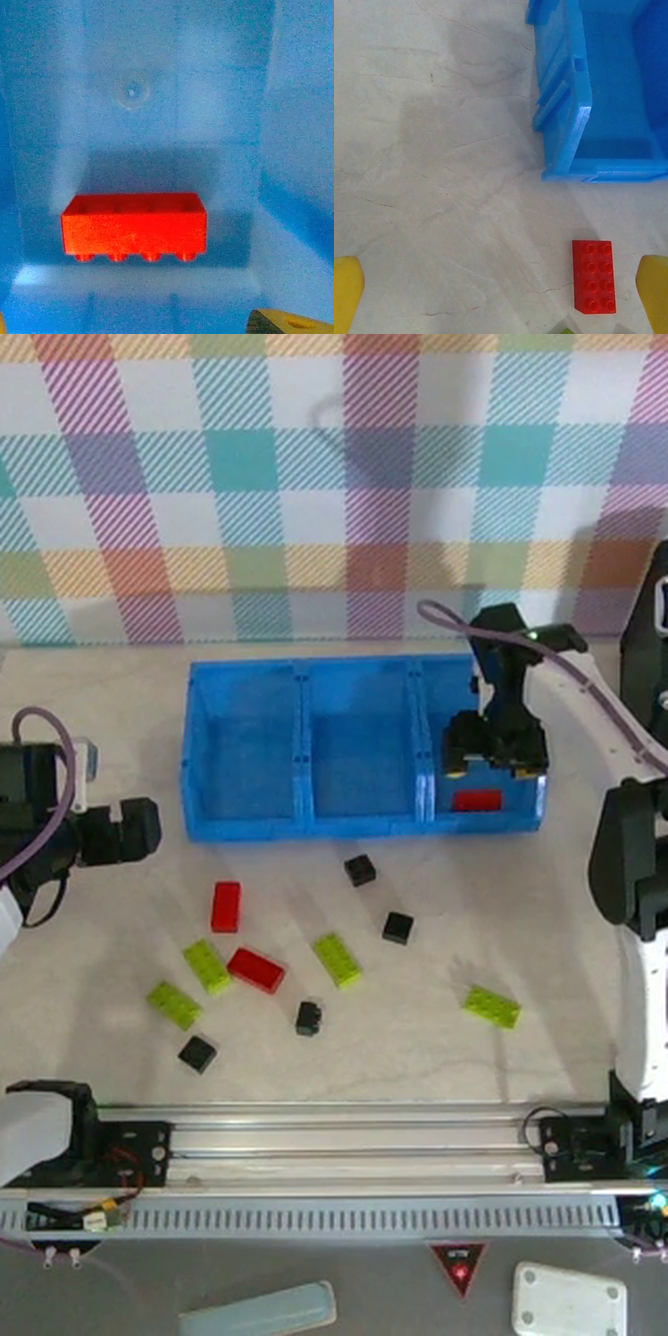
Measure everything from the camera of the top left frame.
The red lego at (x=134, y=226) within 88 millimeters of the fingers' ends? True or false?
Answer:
true
